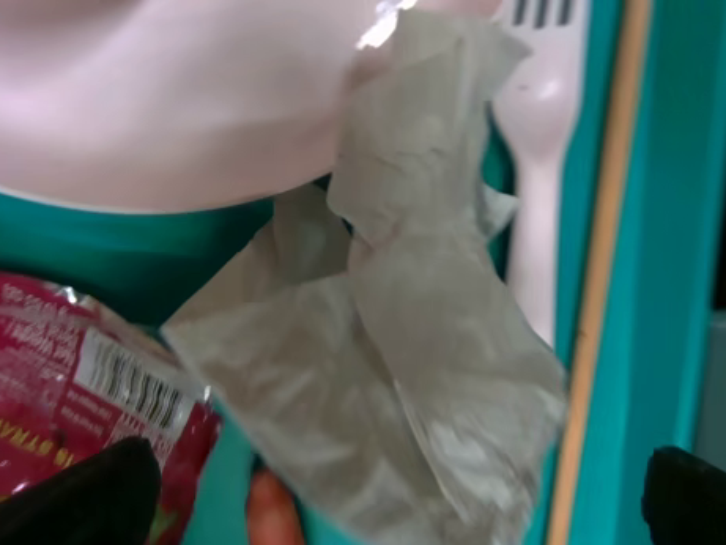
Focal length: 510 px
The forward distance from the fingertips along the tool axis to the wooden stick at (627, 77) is 78 mm.
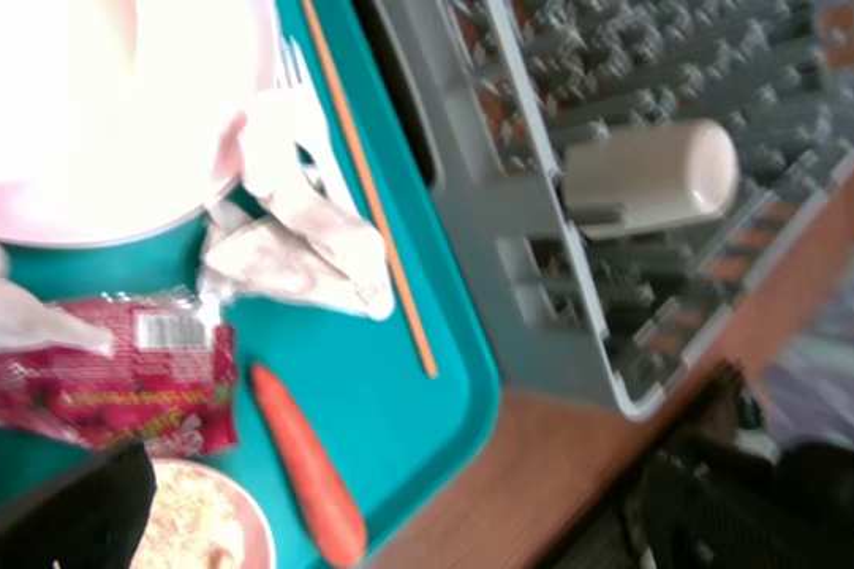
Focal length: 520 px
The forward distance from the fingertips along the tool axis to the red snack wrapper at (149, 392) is 115 mm.
